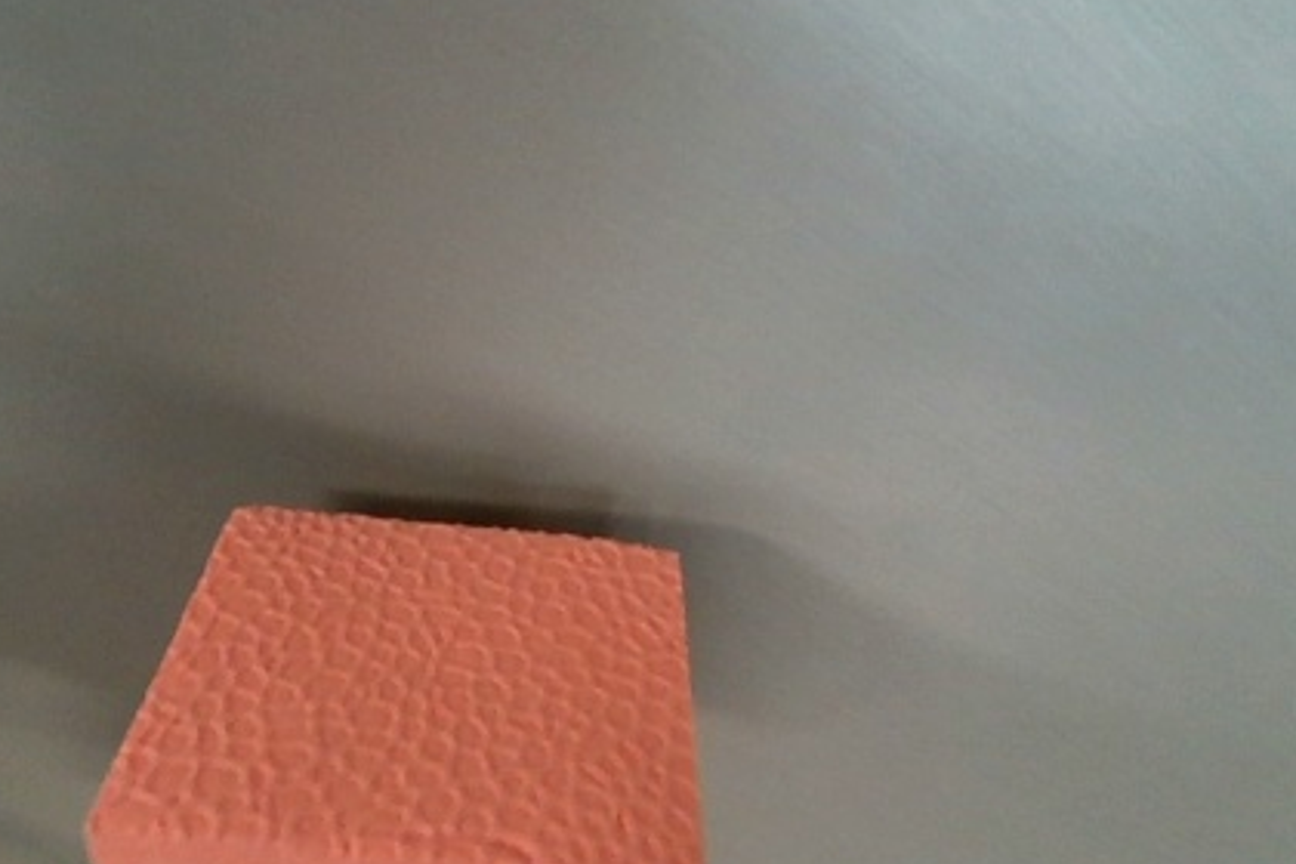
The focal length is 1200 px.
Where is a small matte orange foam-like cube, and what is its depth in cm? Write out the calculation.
Position in the image: (402, 853)
Endpoints: (87, 831), (698, 831)
Span in pixels = 698 - 87 = 611 px
True span ≈ 5.7 cm
Depth = focal length · true span / span in pixels = 1200 · 5.7 / 611 = 11.2 cm
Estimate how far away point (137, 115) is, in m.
0.156
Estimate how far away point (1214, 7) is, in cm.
14.0
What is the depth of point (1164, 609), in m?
0.172
